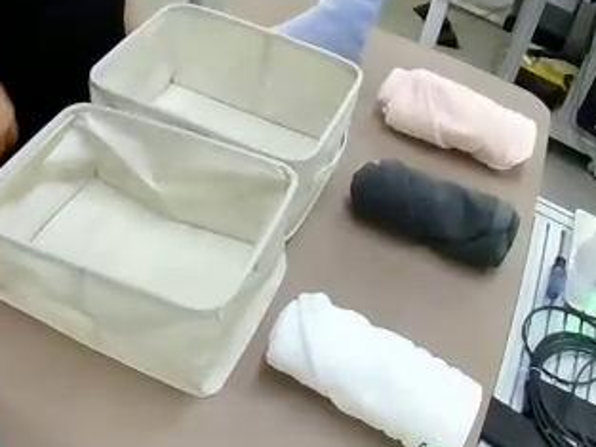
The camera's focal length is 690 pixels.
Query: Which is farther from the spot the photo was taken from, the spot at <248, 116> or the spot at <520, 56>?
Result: the spot at <520, 56>
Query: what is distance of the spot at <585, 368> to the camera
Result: 96.6 cm
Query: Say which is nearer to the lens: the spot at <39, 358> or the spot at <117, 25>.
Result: the spot at <39, 358>
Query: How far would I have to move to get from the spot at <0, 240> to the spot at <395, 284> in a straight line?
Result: 44.7 cm
